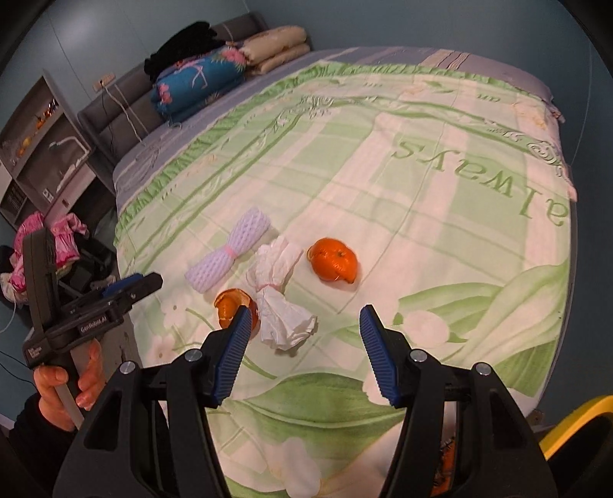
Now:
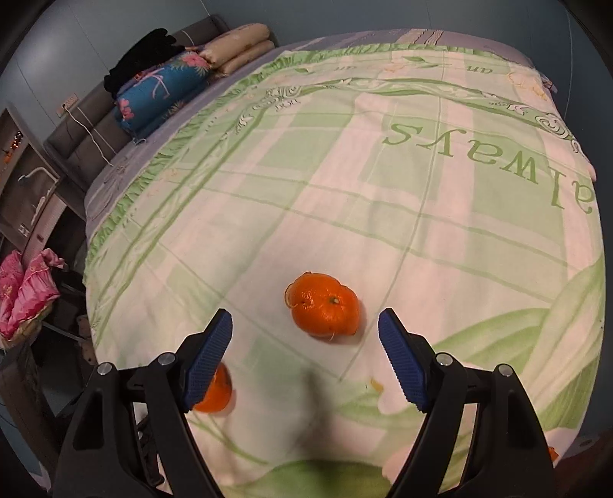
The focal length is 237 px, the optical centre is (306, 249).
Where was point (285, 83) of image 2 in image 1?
[319, 92]
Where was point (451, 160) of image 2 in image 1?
[441, 173]
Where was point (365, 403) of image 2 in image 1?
[355, 330]
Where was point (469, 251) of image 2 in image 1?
[441, 238]
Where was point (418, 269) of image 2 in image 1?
[401, 245]
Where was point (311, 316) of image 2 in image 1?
[324, 263]
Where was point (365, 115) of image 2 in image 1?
[381, 131]
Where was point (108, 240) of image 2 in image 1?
[145, 209]
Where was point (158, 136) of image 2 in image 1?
[194, 123]
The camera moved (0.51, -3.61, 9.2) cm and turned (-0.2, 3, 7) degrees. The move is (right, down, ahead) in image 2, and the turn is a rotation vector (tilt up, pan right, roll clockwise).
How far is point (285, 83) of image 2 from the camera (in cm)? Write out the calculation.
Same point in image 1: (319, 92)
Lens distortion: too large to triangulate
Estimated depth ≈ 55.9 cm
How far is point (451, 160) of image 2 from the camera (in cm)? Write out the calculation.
Same point in image 1: (441, 173)
Lens distortion: too large to triangulate
Estimated depth ≈ 22.7 cm
